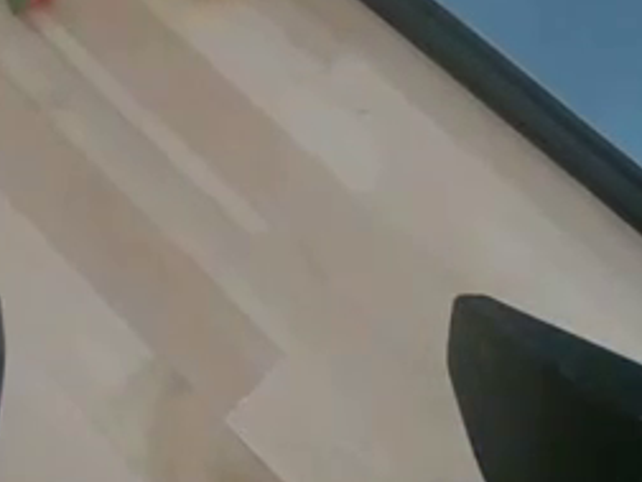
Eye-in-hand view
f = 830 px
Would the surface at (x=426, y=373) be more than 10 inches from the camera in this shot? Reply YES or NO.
YES

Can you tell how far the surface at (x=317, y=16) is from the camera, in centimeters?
I'd say 50.7 centimeters.

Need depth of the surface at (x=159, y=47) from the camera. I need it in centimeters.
The surface at (x=159, y=47) sits about 47.8 centimeters away.

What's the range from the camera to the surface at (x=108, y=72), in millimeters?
Depth: 465 millimeters.

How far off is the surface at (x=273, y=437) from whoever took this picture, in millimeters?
It's roughly 417 millimeters from the lens.

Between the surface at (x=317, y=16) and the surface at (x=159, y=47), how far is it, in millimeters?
approx 100 millimeters

